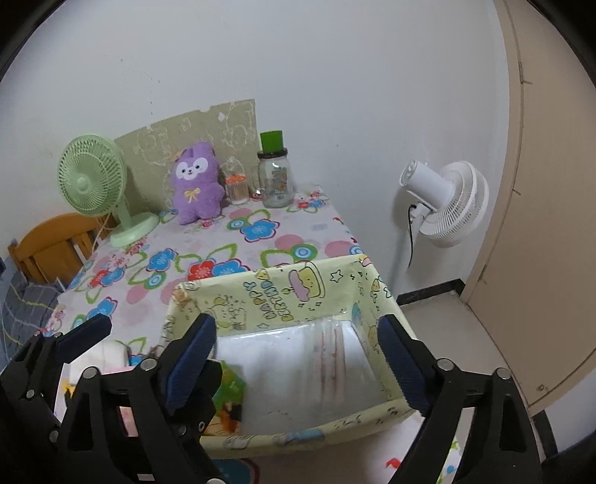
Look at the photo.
As seen in the photo, which lies farther from the camera: the yellow cartoon-print box at [282, 294] or the orange-green packet at [227, 394]? Answer in a sentence.

Looking at the yellow cartoon-print box at [282, 294] and the orange-green packet at [227, 394], the one further back is the yellow cartoon-print box.

how far away is point [418, 200] from the camera in this shot
Answer in a sentence.

Measured from the camera, point [418, 200] is 23.4 in away.

From this vantage point, how far off is the purple plush at [195, 182]? Answer in a sentence.

From the lens, the purple plush at [195, 182] is about 20.1 in away.

Compute the depth of point [433, 266] in camera coordinates. Answer in a sentence.

Point [433, 266] sits 39.5 in from the camera.

Depth of point [230, 194] from the viewer? Answer in a sentence.

The range from the camera to point [230, 194] is 22.8 in.

How much farther into the scene does point [359, 341] lie than point [367, 382]? Answer in a sentence.

Behind point [367, 382], at a greater camera distance, sits point [359, 341], by 1.6 in.

Work out which of point [263, 277] and point [438, 267] is closer to the camera. Answer in a sentence.

Of point [263, 277] and point [438, 267], the camera is closer to point [263, 277].

